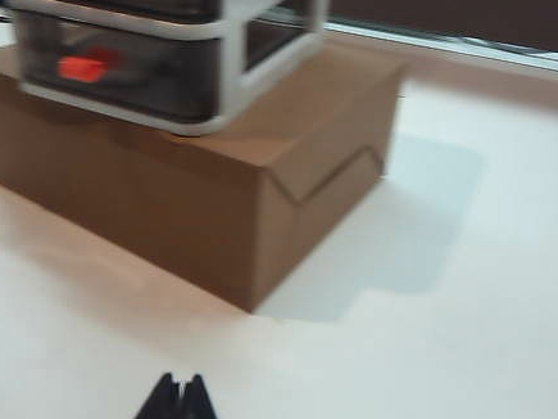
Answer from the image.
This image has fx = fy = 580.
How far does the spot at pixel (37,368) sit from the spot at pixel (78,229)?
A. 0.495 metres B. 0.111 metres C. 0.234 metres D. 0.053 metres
B. 0.111 metres
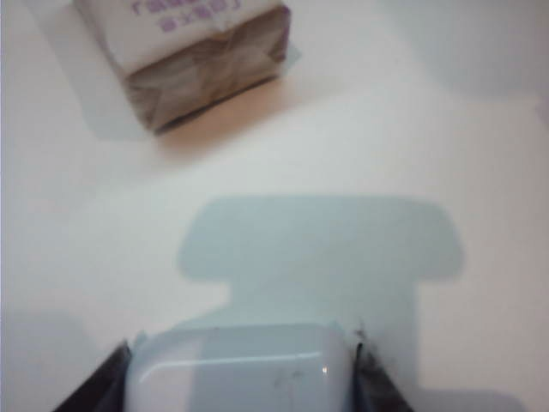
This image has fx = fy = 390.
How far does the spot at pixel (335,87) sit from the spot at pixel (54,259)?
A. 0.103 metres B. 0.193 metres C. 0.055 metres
A. 0.103 metres
